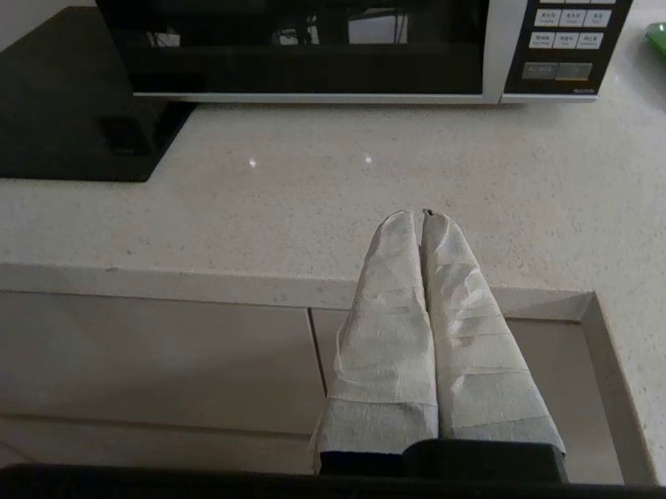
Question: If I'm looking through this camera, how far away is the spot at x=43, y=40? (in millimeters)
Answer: 609 mm

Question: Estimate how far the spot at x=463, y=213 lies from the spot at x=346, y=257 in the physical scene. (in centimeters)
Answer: 9.7 cm

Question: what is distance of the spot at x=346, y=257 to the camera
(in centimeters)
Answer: 32.0 cm

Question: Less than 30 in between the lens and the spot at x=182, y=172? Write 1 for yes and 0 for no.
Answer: 1

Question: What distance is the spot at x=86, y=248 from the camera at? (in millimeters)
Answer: 358 mm

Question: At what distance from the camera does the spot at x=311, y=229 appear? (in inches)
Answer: 13.4 in

